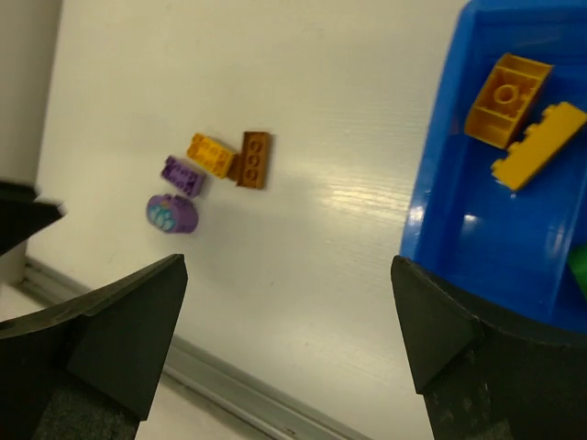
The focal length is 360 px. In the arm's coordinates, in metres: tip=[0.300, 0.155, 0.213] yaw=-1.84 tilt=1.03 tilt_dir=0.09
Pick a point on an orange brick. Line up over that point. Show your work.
Orange brick: pixel (505, 85)
Spot straight below the gripper: (409, 252)
Error right in the picture ≈ 0.080 m
Error up in the picture ≈ 0.117 m
Picture right, in the arm's axes = (cos(yaw), sin(yaw)) = (cos(-1.84), sin(-1.84)) = (-0.266, -0.964)
Picture up, in the arm's axes = (-sin(yaw), cos(yaw)) = (0.964, -0.266)
Move = error right × picture right + error up × picture up = 0.080 × (-0.266, -0.964) + 0.117 × (0.964, -0.266) = (0.092, -0.108) m
Target = tip + move = (0.300, 0.155) + (0.092, -0.108) = (0.392, 0.047) m
Length of the move = √(0.092² + (-0.108)²) = 0.142 m
Lined up before moving (within 0.02 m)? 0.142 ≥ 0.02, so no
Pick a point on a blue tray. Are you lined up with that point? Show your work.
Blue tray: pixel (459, 229)
Spot straight below the gripper: (409, 252)
Error right in the picture ≈ 0.042 m
Error up in the picture ≈ 0.019 m
Picture right, in the arm's axes = (cos(yaw), sin(yaw)) = (cos(-1.84), sin(-1.84)) = (-0.266, -0.964)
Picture up, in the arm's axes = (-sin(yaw), cos(yaw)) = (0.964, -0.266)
Move = error right × picture right + error up × picture up = 0.042 × (-0.266, -0.964) + 0.019 × (0.964, -0.266) = (0.007, -0.046) m
Target = tip + move = (0.300, 0.155) + (0.007, -0.046) = (0.307, 0.109) m
Length of the move = √(0.007² + (-0.046)²) = 0.047 m
Lined up (within 0.02 m)? 0.047 ≥ 0.02, so no
